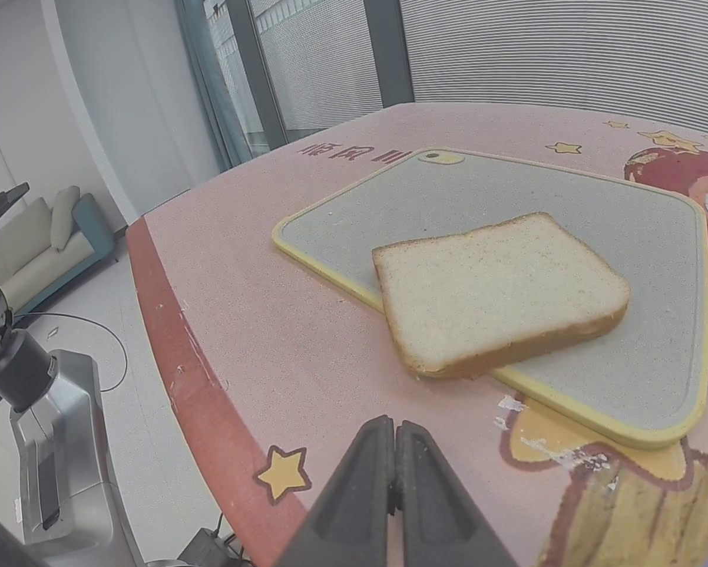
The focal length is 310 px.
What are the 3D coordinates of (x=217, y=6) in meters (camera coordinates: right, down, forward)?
(-1.270, -2.329, 1.956)

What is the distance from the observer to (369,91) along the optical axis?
1527 millimetres

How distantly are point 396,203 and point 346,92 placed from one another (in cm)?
181.3

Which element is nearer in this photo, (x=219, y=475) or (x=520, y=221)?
(x=219, y=475)

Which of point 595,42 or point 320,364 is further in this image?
point 595,42

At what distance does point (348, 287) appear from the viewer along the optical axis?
0.156m

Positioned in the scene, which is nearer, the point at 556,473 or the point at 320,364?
the point at 556,473

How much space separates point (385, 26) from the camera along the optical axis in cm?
114.9

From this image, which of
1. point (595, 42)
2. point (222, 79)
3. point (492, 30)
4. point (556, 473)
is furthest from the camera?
point (222, 79)

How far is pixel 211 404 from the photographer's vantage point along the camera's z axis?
0.123 meters

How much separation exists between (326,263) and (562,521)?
0.159 metres

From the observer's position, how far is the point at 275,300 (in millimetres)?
168

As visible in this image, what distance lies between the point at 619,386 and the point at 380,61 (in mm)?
1590

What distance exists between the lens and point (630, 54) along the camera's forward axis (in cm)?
59.8

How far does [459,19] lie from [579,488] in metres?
1.522

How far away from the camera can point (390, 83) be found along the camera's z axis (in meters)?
1.305

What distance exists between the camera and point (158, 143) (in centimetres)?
251.7

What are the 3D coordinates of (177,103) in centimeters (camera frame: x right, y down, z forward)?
(-171.0, -164.7, 243.8)

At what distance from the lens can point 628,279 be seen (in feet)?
0.355

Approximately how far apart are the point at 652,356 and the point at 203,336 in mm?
206

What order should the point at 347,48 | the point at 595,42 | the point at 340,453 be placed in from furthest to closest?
the point at 347,48
the point at 595,42
the point at 340,453

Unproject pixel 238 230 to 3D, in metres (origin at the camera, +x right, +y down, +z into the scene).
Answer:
(-0.100, -0.045, 0.257)

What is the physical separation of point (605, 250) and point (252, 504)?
0.190 metres
